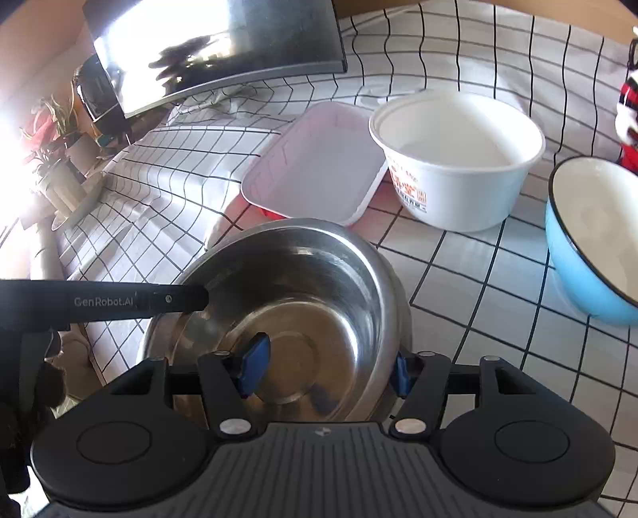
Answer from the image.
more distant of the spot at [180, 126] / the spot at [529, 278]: the spot at [180, 126]
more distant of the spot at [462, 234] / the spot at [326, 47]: the spot at [326, 47]
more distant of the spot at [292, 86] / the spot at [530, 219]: the spot at [292, 86]
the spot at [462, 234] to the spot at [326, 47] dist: 0.263 m
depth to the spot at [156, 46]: 0.400 m
